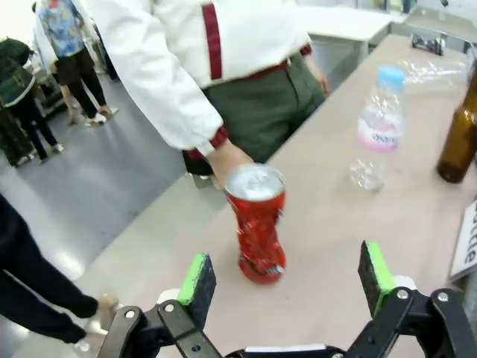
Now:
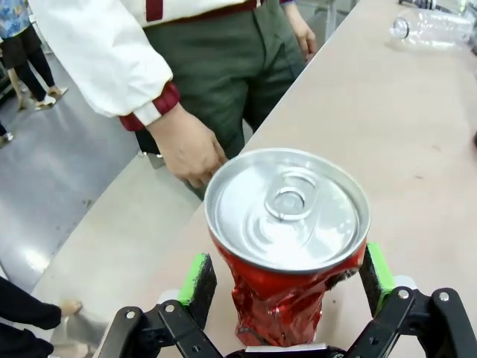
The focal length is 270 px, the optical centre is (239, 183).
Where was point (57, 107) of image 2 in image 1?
[107, 125]
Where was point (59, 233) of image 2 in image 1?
[104, 238]
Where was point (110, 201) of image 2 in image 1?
[154, 213]
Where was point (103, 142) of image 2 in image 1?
[150, 161]
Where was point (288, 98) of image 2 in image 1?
[296, 135]
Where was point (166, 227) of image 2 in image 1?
[204, 240]
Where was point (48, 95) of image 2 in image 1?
[99, 113]
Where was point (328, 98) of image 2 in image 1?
[323, 135]
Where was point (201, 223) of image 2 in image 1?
[230, 209]
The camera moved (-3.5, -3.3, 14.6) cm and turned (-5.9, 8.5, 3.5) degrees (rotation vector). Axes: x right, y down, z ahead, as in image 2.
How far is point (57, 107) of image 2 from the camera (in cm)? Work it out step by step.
Match in image 1: (107, 125)
Lens distortion: too large to triangulate
Estimated depth ≈ 219.4 cm
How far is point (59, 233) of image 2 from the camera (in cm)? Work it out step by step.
Match in image 1: (104, 238)
Lens distortion: too large to triangulate
Estimated depth ≈ 127.1 cm
